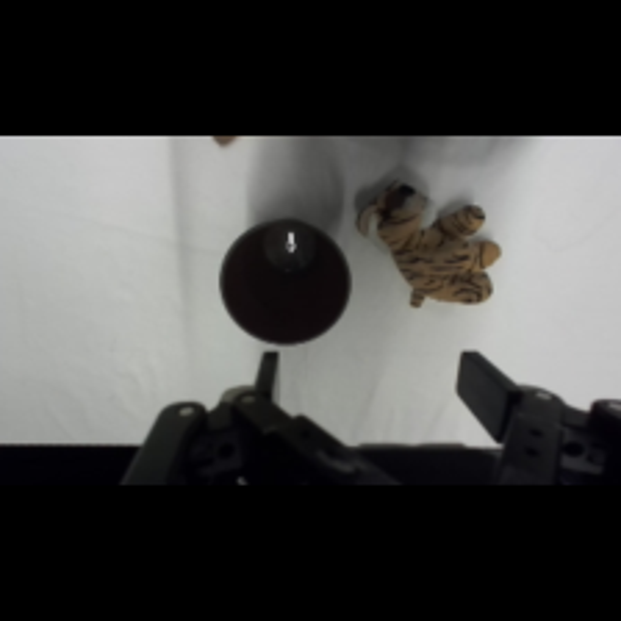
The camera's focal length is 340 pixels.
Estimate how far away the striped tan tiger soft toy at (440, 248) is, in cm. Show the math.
Real span ~ 12.8 cm
Opposite edges: (397, 185), (477, 301)
Span in the image = sqrt((477 - 397)**2 + (301 - 185)**2) = 141 px
Distance from the camera = focal length * real span / span in the image = 340 * 12.8 / 141 = 30.9 cm
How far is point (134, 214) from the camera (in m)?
0.343
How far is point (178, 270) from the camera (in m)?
0.366
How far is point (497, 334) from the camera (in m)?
0.402
